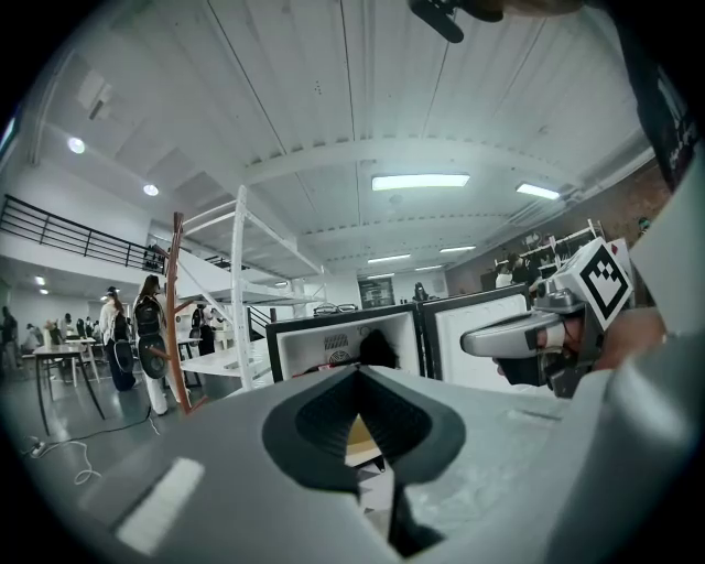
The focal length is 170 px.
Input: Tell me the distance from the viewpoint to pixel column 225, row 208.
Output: Around 77.5 cm.
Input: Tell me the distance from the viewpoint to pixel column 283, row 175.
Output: Around 172.5 cm.
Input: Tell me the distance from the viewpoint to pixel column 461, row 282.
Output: Around 478.1 cm.
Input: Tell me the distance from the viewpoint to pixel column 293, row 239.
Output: Around 282.1 cm.
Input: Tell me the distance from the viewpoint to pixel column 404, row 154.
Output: Around 145.9 cm.
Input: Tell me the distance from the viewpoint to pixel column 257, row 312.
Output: Around 434.2 cm.
